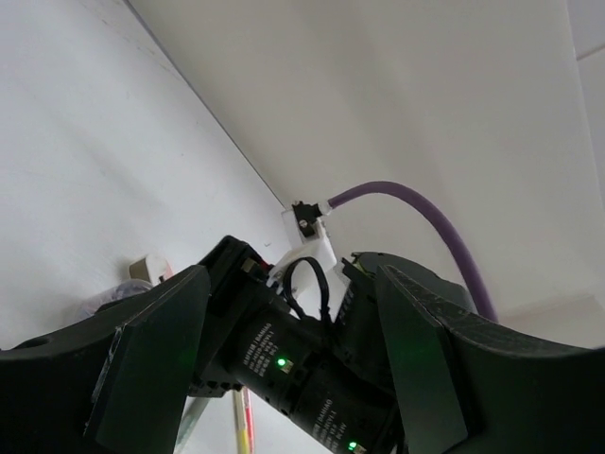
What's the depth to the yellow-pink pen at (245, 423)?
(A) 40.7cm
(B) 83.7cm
A
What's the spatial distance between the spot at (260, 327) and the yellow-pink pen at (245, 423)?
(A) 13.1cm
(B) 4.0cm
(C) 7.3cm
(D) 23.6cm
D
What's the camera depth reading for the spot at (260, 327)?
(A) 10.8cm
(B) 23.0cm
B
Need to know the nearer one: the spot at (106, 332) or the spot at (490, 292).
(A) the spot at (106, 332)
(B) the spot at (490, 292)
A
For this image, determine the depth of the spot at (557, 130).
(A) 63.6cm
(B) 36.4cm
A
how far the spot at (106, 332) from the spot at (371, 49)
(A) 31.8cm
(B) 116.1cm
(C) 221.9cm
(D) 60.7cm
D
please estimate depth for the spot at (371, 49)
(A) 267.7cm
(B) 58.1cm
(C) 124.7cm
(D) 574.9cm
B
